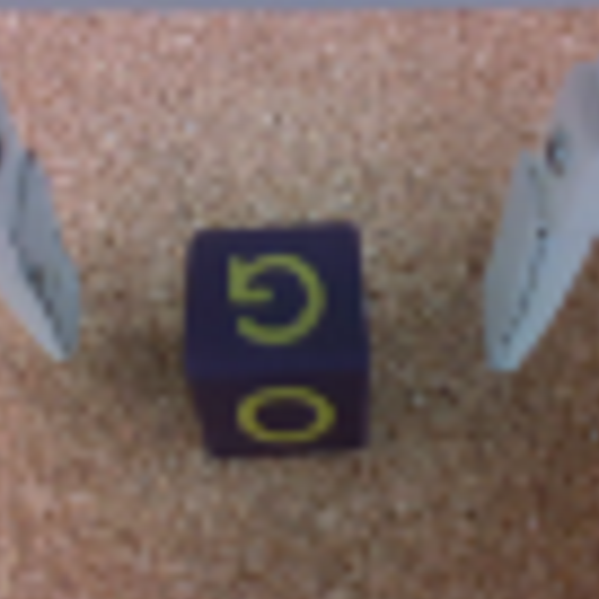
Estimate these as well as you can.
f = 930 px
Where along the depth axis is the spot at pixel [110, 347], counting from the camera? Roughly is fine. ~21 cm
distance from camera to the spot at pixel [242, 118]? Roughly is fine. ~25 cm
What's farther from the viewpoint: the spot at pixel [409, 303] or the spot at pixel [39, 576]? The spot at pixel [409, 303]
How far away does the spot at pixel [171, 391] sit from the point where this was shot? Roughly is fine. ~20 cm
Judge whether the spot at pixel [532, 74] lies more than 12 cm away from the camera. Write 1 for yes and 0 for no. 1
How far back from the lens is the spot at pixel [162, 409]? Roughly is fine. ~20 cm
